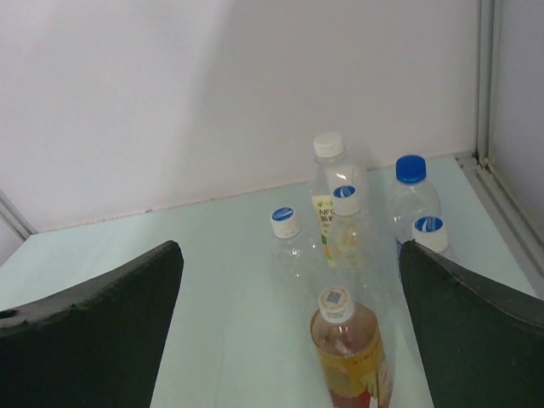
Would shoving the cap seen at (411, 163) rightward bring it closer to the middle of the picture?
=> no
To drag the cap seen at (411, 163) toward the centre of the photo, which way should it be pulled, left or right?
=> left
